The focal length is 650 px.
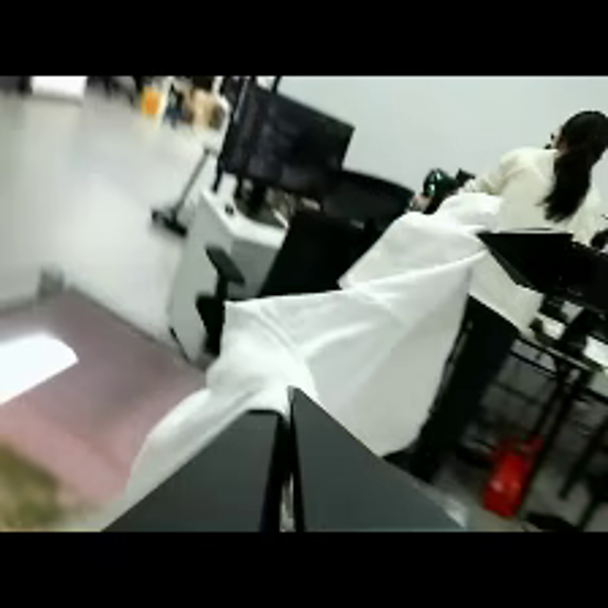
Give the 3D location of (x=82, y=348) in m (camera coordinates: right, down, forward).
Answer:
(-0.370, 0.063, 1.204)

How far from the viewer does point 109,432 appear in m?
1.031

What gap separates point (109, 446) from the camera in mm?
1005

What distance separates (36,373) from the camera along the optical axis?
1.083m

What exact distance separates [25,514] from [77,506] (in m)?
0.077

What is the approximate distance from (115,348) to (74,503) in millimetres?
417

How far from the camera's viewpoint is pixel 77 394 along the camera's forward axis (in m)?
1.076

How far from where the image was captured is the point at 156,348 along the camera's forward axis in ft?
4.293

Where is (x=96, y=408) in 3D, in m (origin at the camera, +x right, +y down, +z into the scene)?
(-0.306, 0.154, 1.067)

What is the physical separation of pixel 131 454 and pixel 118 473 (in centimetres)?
5.1

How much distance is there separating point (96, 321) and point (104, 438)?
0.359 m

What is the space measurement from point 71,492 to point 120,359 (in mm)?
367

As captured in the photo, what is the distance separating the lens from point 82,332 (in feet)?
4.115

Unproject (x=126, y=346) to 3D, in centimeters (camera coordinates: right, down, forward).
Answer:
(-30.6, 6.2, 127.2)

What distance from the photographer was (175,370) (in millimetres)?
1263

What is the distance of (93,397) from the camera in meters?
1.087

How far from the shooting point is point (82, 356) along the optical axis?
118.2 centimetres
